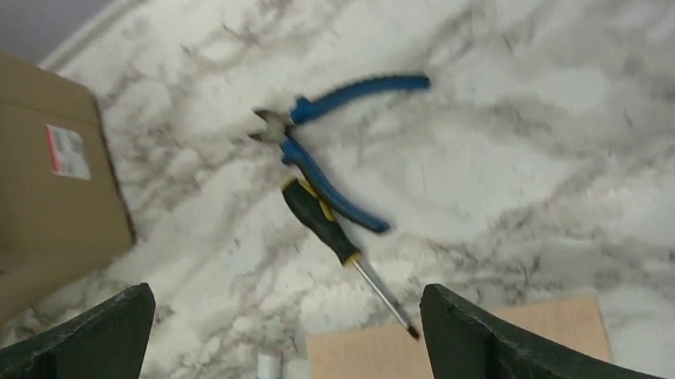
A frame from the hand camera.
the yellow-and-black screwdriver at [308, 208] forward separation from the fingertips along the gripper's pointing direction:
16.9 centimetres
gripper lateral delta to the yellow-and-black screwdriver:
1.1 centimetres right
